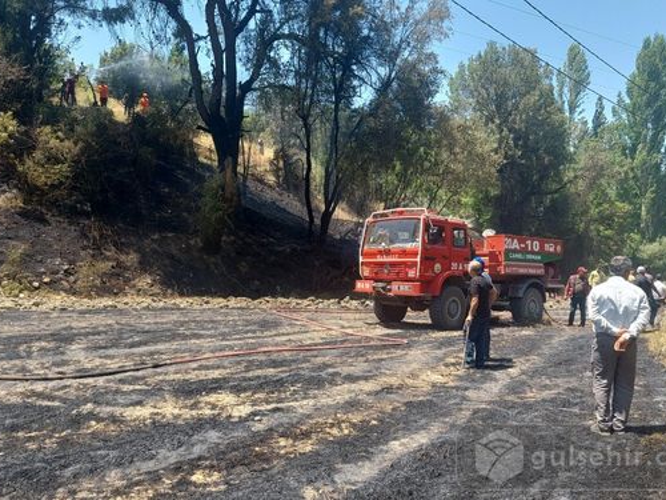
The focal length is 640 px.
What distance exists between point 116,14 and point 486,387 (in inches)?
798

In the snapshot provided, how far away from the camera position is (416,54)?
25677 mm

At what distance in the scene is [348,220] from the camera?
1410 inches

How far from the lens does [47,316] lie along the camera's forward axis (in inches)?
544

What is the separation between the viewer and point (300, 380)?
8.50 meters

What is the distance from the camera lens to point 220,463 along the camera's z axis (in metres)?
5.25

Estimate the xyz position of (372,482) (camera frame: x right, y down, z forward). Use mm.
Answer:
(302, 1798, 4984)

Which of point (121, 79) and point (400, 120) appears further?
point (121, 79)

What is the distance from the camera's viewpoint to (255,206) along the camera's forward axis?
30.2 m

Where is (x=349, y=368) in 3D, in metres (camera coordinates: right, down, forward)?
(0.24, 1.76, 9.51)

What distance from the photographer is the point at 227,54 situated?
945 inches

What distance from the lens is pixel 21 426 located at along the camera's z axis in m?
6.00

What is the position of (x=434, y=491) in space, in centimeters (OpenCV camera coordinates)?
(76, 181, 485)

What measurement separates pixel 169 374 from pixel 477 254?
9.66 m

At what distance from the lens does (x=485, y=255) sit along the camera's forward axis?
53.8 feet

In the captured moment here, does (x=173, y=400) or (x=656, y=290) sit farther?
(x=656, y=290)

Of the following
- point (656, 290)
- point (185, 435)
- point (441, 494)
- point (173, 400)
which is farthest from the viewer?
point (656, 290)

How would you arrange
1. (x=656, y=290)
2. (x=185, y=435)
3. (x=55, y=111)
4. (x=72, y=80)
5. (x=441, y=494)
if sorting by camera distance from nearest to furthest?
(x=441, y=494)
(x=185, y=435)
(x=656, y=290)
(x=55, y=111)
(x=72, y=80)

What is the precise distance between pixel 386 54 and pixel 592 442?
69.5 ft

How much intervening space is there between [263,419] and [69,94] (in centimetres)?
2542

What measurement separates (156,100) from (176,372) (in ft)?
66.3

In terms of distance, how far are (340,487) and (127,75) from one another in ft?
96.9

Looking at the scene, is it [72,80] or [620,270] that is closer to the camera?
[620,270]
